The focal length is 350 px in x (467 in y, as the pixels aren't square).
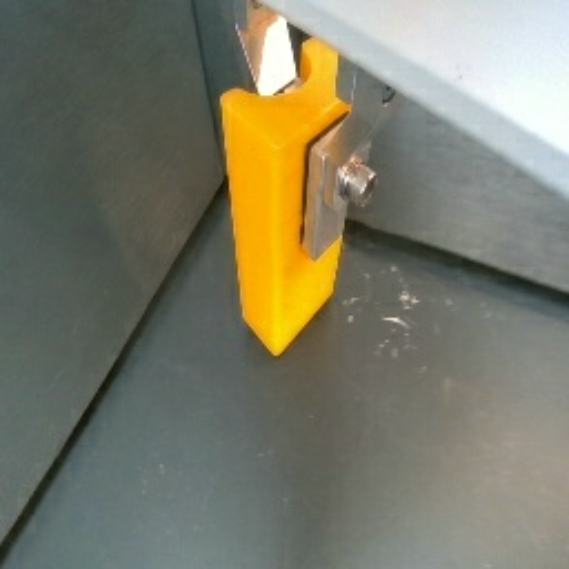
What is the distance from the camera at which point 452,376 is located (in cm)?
18.0

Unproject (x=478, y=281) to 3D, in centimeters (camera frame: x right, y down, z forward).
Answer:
(12.2, -0.3, 20.9)

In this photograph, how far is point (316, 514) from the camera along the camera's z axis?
15.1 centimetres

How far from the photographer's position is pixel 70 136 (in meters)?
0.179

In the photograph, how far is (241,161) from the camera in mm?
127

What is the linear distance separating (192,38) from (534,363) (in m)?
0.261

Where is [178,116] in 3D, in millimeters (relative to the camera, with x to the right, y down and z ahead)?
(-65, -84, 226)

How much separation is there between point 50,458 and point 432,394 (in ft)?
0.603

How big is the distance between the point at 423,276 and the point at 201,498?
15.5 centimetres

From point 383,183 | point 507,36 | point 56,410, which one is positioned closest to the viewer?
point 507,36

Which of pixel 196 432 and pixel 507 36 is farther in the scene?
pixel 196 432

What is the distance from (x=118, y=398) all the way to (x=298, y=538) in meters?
0.104

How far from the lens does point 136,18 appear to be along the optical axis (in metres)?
0.215

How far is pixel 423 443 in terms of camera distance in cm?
16.5

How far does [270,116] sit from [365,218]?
0.116 metres

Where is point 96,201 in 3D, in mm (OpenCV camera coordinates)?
(-97, -34, 184)

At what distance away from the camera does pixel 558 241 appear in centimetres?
18.8

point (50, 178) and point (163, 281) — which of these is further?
point (163, 281)

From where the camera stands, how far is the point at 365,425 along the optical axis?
170 mm

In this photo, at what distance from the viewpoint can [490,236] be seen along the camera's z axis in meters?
0.198

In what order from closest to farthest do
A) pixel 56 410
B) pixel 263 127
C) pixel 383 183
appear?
pixel 263 127, pixel 56 410, pixel 383 183

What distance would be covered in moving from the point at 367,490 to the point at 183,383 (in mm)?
99

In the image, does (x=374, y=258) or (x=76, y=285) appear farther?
(x=374, y=258)
